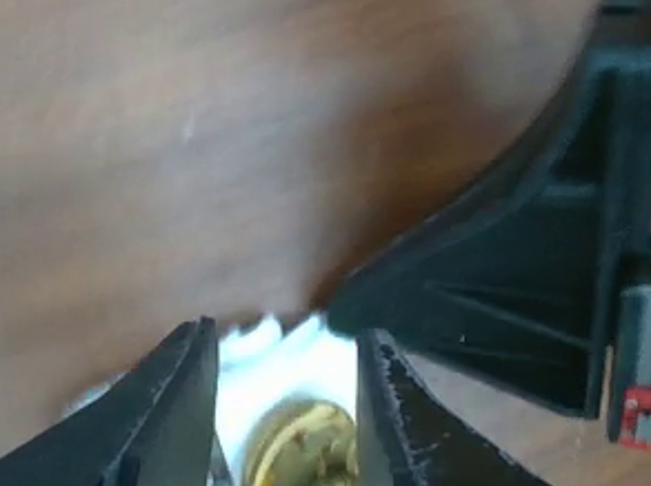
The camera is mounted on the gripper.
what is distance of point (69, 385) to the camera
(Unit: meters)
0.246 m, roughly.
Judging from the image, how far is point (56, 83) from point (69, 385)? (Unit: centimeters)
Looks like 8.5 cm.
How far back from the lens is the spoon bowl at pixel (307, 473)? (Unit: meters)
The spoon bowl at pixel (307, 473) sits about 0.242 m away.
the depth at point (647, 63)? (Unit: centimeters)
That's 17.0 cm.
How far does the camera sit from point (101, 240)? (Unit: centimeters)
Roughly 24.6 cm from the viewpoint.
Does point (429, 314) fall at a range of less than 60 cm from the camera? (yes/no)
Yes
